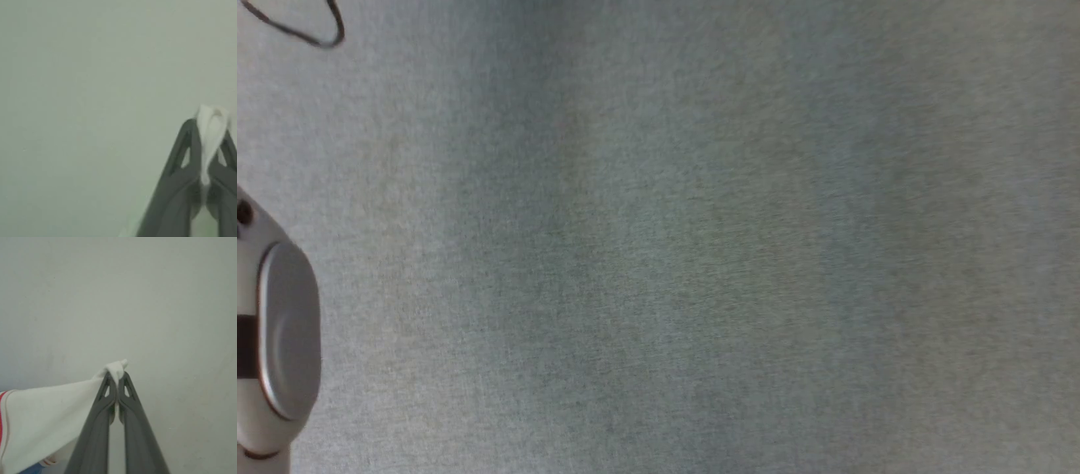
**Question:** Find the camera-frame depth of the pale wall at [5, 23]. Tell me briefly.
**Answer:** 21.8 centimetres from the camera.

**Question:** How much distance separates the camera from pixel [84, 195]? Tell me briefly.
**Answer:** Approximately 20.7 centimetres.

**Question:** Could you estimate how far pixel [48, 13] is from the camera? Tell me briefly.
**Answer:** Looks like 20.5 centimetres.

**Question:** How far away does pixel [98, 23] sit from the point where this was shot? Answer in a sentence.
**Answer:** The camera is 19.4 centimetres from pixel [98, 23].

